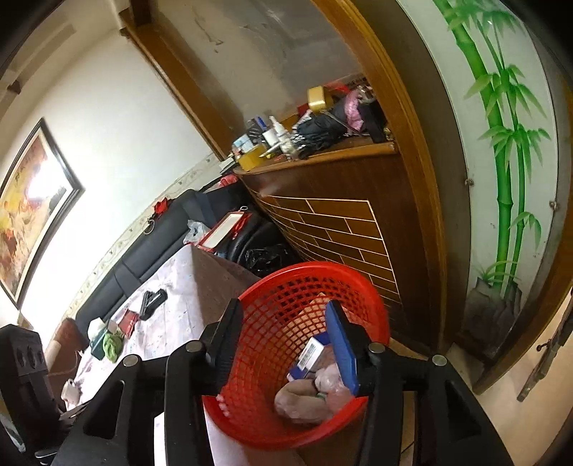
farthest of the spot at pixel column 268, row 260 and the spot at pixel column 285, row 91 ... the spot at pixel column 268, row 260
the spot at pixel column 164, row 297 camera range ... 526 mm
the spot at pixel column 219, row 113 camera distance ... 1135 mm
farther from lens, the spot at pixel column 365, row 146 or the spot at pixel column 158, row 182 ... the spot at pixel column 158, row 182
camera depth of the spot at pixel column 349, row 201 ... 444 mm
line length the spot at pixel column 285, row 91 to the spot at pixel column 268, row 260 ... 745 mm
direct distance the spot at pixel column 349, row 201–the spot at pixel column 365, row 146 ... 153 mm
